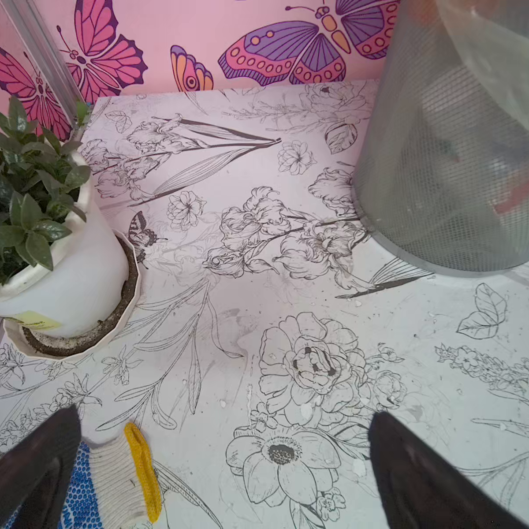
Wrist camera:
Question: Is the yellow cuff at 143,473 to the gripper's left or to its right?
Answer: The answer is left.

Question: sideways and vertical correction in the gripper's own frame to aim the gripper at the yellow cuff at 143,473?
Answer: Move the gripper 2.9 inches left and 7.6 inches down.

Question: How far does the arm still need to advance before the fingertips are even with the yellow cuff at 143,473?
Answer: That'd be 3.7 inches.

